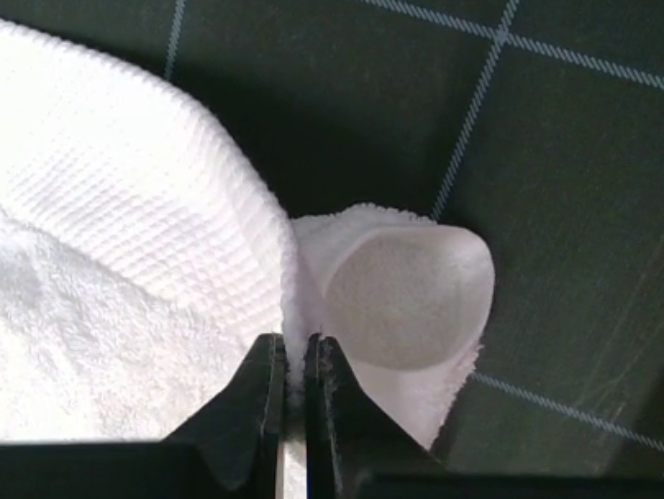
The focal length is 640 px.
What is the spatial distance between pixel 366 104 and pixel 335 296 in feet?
0.209

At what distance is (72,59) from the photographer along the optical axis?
0.749ft

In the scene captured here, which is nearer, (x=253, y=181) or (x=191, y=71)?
(x=253, y=181)

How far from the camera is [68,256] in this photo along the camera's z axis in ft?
0.741

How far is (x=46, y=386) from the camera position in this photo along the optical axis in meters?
0.215

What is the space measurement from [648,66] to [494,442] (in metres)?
0.135

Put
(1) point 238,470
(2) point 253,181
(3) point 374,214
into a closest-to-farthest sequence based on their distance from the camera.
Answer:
1. (1) point 238,470
2. (2) point 253,181
3. (3) point 374,214

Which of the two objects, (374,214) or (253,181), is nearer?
(253,181)

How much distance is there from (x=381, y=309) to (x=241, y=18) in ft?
0.350

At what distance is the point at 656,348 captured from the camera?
20.9cm

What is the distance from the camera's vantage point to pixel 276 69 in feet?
0.710

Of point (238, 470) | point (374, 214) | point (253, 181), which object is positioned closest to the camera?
point (238, 470)

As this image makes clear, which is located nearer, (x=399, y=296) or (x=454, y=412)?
(x=399, y=296)

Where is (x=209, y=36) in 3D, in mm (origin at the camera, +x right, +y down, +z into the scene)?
(-42, -72, 219)

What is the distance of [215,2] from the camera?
0.707 ft

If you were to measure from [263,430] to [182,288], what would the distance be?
0.409 feet

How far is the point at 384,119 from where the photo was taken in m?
0.212

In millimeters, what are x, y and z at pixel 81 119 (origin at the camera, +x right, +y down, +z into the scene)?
(-90, -47, 228)

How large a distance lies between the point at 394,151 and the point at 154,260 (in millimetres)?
87

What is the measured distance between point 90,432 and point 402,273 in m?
0.118

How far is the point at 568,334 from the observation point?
0.216 metres

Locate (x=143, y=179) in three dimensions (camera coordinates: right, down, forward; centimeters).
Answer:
(-6.4, -2.4, 21.7)

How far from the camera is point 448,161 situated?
0.690 feet
